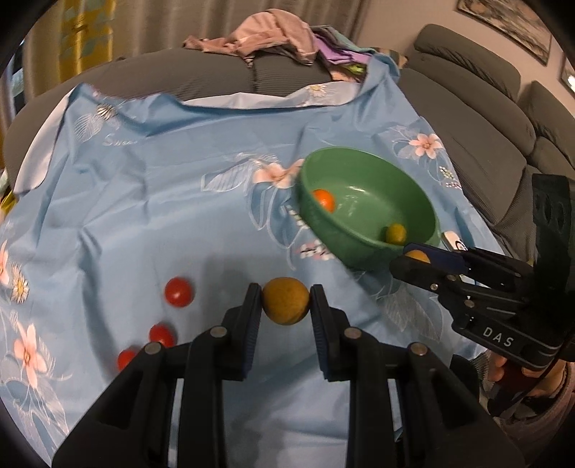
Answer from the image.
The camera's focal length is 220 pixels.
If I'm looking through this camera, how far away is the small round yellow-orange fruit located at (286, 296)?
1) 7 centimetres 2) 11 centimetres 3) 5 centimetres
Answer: 2
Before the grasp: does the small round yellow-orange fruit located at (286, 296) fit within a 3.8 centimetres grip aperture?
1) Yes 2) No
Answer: 1
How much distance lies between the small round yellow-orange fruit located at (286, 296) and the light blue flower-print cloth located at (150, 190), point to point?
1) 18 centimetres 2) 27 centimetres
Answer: 2
